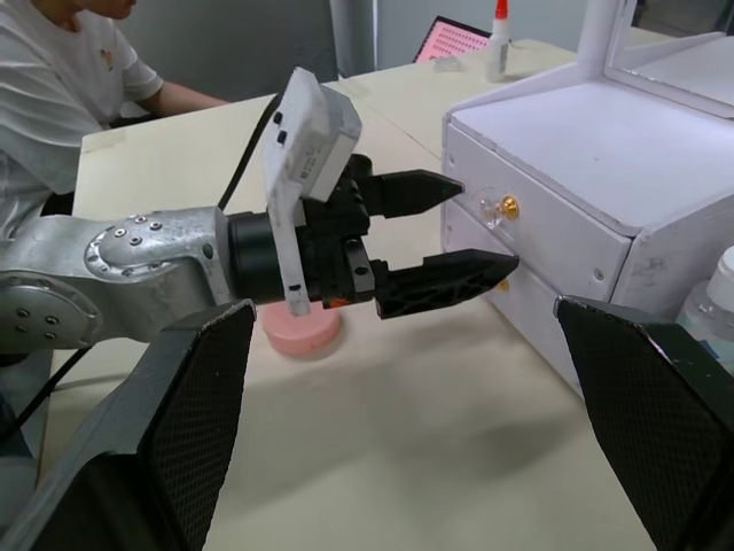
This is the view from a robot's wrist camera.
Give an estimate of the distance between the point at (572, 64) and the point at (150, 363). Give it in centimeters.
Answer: 34.8 cm
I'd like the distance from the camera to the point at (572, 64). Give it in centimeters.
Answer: 32.0 cm
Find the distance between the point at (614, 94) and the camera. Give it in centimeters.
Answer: 30.5 cm
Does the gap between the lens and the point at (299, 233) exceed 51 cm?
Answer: nope
